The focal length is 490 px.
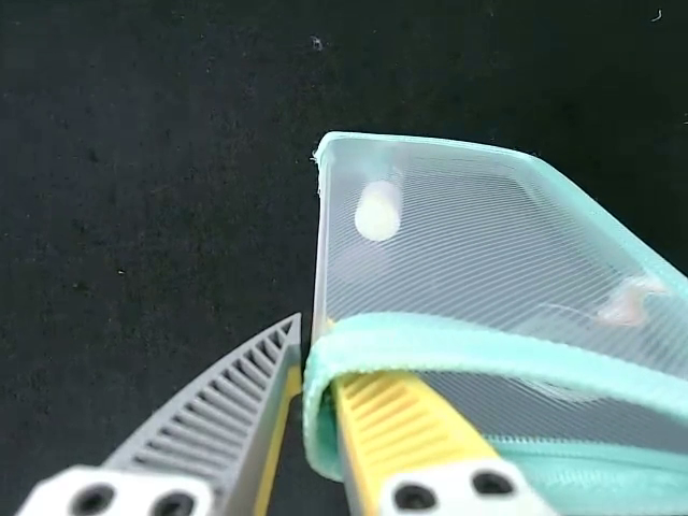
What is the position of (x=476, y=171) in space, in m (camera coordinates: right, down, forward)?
(0.078, -0.044, 0.265)

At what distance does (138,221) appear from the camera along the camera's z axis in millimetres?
280

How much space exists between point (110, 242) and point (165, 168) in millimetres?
52

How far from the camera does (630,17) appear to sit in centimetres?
29.2

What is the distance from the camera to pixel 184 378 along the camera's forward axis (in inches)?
10.78

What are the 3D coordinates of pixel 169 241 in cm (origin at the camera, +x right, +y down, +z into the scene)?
(-9.3, -0.7, 27.9)

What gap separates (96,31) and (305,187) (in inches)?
6.08

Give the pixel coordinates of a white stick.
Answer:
(376, 210)

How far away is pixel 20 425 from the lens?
0.893 ft

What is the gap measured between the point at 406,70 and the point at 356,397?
0.234 metres

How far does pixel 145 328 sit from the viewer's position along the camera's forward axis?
275 millimetres

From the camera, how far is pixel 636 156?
284 mm

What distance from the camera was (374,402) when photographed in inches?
3.91

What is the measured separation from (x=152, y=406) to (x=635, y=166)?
0.308m

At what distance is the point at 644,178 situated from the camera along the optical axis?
11.15 inches
